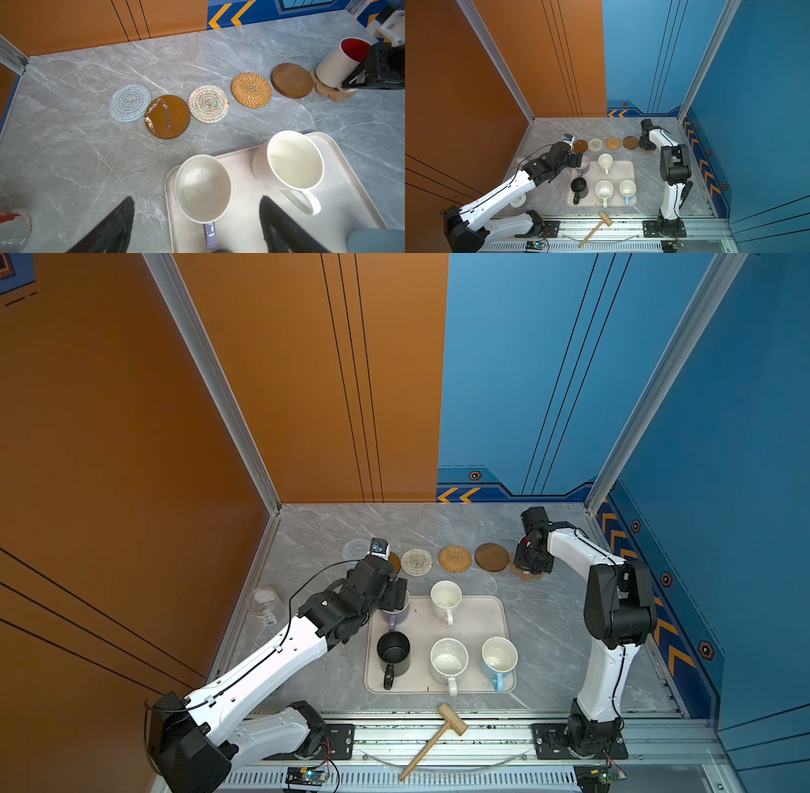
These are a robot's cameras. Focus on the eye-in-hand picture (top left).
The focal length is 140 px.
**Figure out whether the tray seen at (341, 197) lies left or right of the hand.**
right

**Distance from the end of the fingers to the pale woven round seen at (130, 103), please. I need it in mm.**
334

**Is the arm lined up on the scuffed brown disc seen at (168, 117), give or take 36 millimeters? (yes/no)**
No

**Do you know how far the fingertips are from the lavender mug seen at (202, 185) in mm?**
206

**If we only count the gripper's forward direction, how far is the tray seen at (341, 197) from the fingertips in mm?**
126

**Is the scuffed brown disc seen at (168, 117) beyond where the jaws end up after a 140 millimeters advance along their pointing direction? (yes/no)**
Yes

